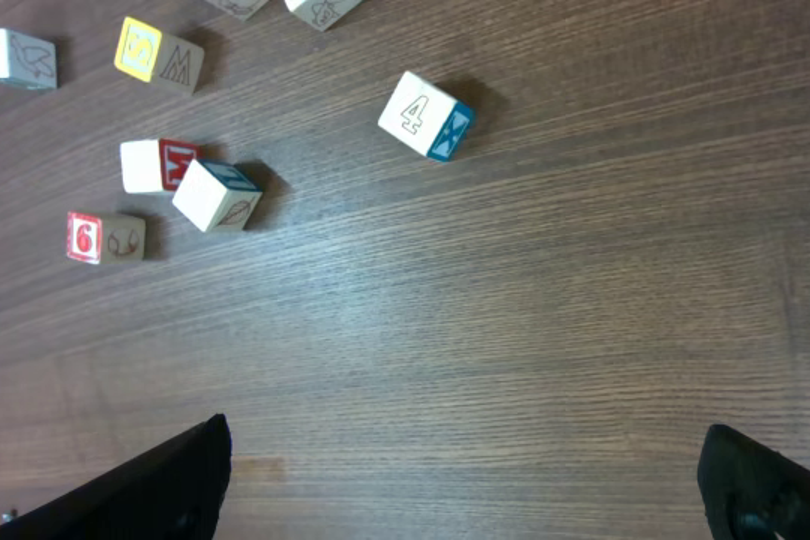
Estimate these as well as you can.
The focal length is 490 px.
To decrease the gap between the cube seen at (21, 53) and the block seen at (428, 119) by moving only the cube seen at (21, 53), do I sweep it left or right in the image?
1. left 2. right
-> 2
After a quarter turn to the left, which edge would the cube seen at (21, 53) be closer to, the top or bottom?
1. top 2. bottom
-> 2
